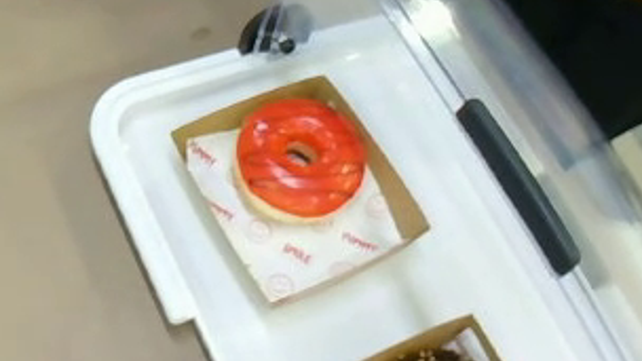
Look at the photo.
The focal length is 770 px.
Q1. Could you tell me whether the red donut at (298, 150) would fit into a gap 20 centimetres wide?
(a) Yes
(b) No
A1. (a) Yes

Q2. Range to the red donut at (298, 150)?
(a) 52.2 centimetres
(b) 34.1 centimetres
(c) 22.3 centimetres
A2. (a) 52.2 centimetres

